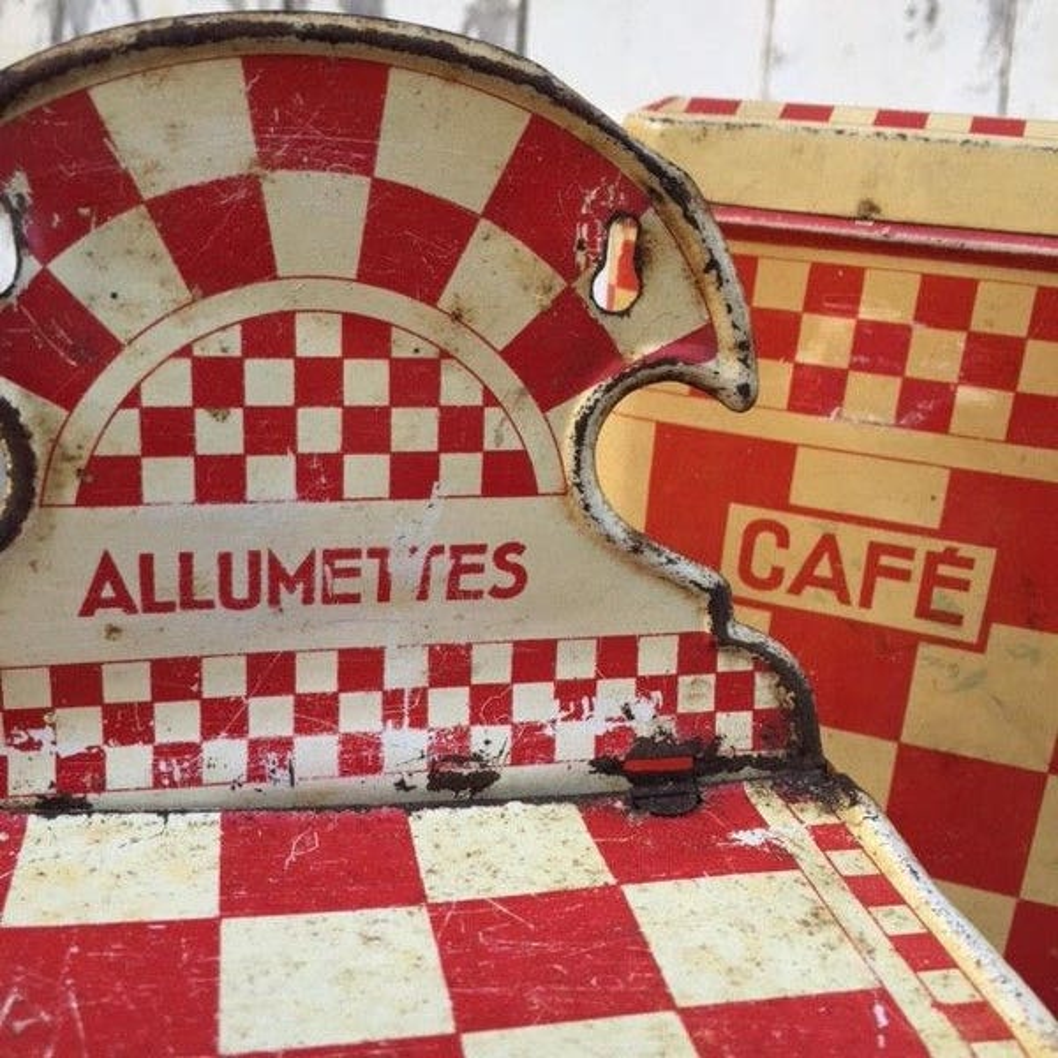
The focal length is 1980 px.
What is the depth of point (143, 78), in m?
0.160
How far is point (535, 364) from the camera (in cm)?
17.6
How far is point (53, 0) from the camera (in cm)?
29.4
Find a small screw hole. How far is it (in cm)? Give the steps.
Pixel: (618, 268)
Endpoints: (612, 311), (626, 216)
Size in the image = sqrt((626 - 612)**2 + (311 - 216)**2) = 96 px
True size ~ 1.1 cm
Distance from the camera = focal length * true size / size in the image = 1980 * 1.1 / 96 = 22.7 cm
